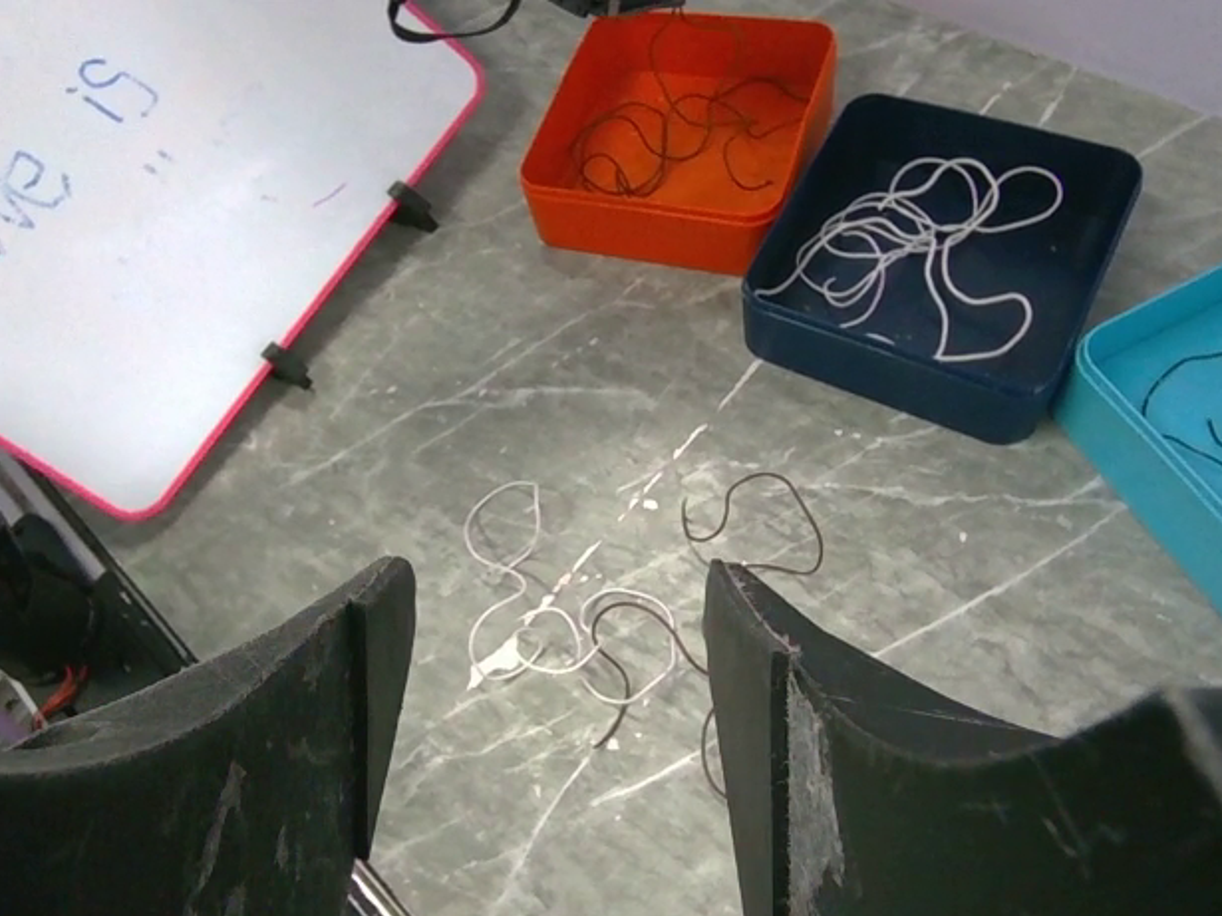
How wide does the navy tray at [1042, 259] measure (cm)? 19.3 cm or so.
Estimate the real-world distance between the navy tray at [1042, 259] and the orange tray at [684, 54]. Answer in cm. ~30.7 cm
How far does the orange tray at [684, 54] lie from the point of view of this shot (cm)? It's about 66.1 cm away.
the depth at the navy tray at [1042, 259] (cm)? It's roughly 54.2 cm from the lens.
